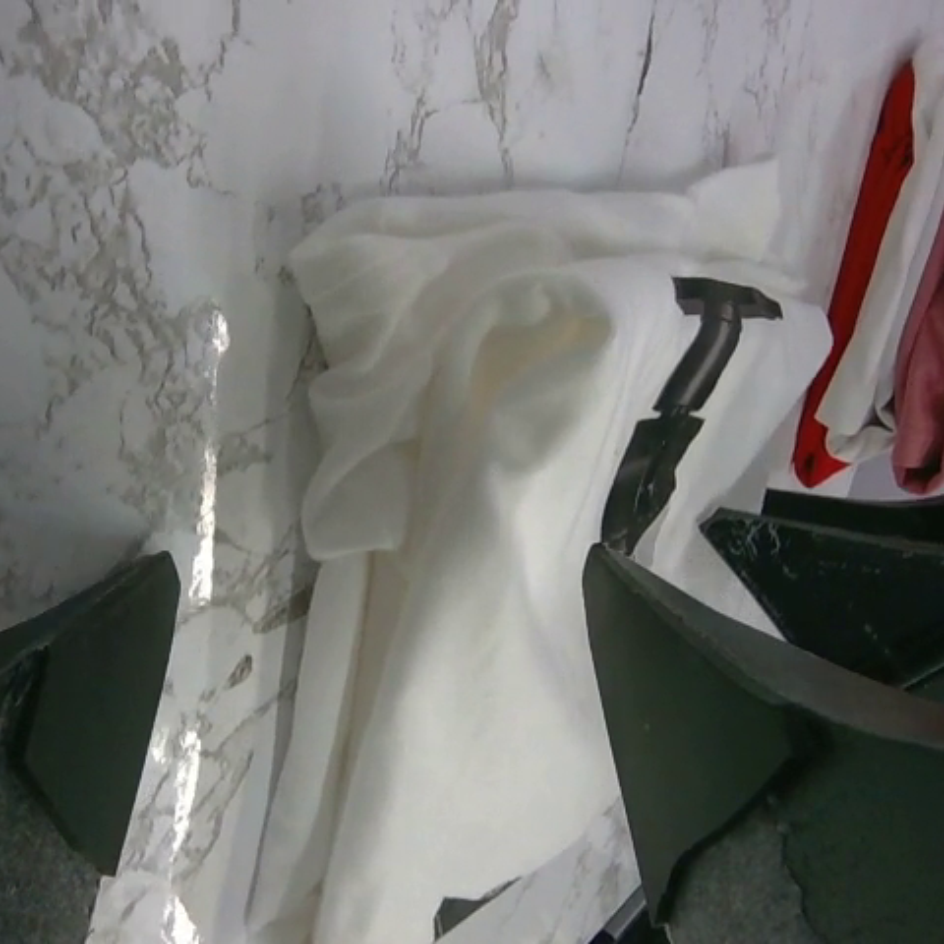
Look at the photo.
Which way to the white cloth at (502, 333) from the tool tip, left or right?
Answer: Should be right.
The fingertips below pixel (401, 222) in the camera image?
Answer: Yes.
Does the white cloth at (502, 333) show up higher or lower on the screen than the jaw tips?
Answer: The white cloth at (502, 333) is higher in the photo.
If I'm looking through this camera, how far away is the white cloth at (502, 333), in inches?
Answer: 6.6 inches.
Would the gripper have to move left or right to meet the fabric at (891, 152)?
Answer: Right!
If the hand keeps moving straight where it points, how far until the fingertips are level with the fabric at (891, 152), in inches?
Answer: The fabric at (891, 152): 12.3 inches.
